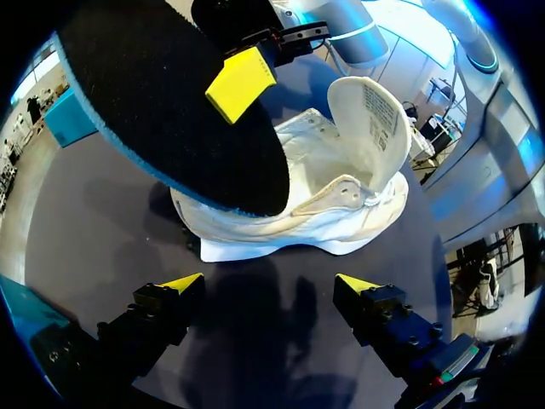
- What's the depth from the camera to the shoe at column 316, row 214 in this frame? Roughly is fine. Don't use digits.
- one hundred twenty millimetres
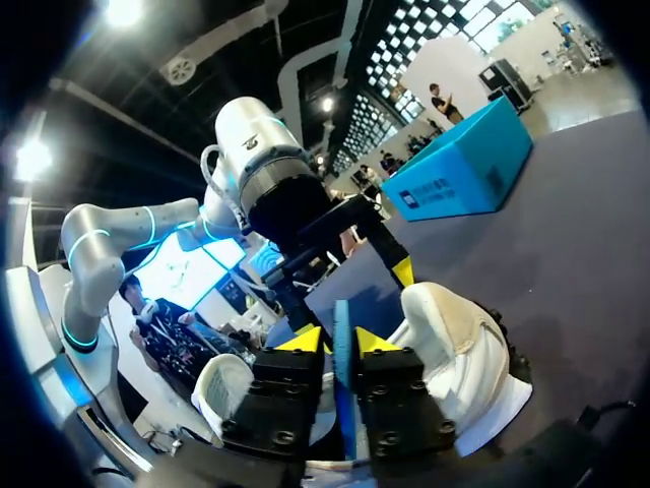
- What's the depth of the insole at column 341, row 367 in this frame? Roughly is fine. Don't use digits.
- ninety-one millimetres
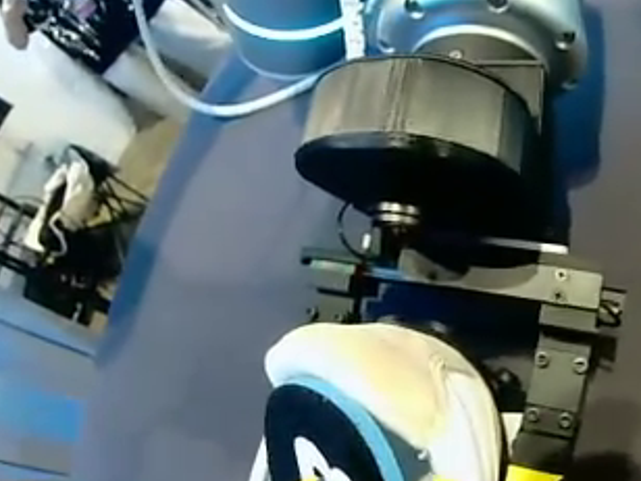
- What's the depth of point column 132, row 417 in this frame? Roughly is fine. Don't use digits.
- three hundred thirty millimetres
